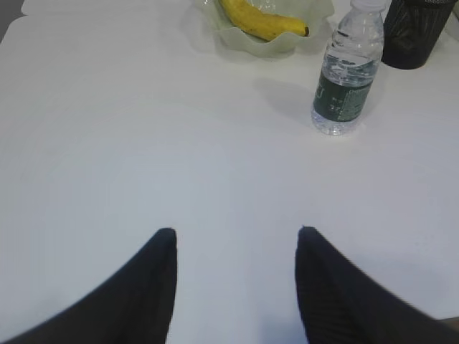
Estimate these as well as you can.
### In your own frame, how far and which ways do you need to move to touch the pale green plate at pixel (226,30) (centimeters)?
0.9 cm left, 6.5 cm up, 44.5 cm forward

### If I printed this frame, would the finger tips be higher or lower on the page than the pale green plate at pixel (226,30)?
lower

